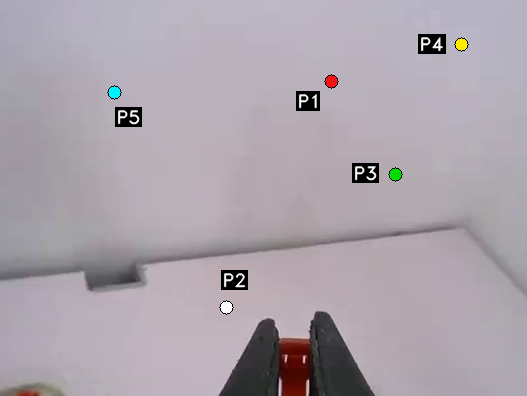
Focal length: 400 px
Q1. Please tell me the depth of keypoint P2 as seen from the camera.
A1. 51.5 centimetres

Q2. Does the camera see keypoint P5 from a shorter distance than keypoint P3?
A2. yes

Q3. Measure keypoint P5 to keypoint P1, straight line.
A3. 24.0 centimetres

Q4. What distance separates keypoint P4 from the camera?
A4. 51.9 centimetres

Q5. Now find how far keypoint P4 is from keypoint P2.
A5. 47.2 centimetres

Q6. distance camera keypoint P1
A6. 46.5 centimetres

